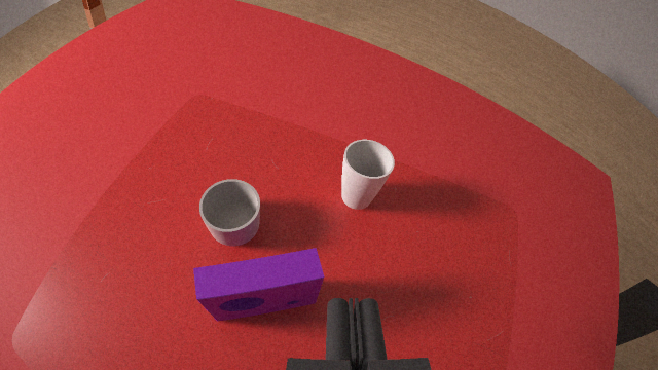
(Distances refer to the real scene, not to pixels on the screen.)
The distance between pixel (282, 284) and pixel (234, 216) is 5 inches.
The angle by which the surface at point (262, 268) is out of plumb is 90°.
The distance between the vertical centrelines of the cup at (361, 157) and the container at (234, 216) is 5 inches.
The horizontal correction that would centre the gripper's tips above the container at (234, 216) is 6 inches.
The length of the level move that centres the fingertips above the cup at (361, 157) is 6 inches.
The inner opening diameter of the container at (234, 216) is 2 inches.
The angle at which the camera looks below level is 53°.
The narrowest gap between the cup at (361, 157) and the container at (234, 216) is 3 inches.
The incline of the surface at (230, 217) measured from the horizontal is 0°.
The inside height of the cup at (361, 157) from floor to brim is 2 inches.
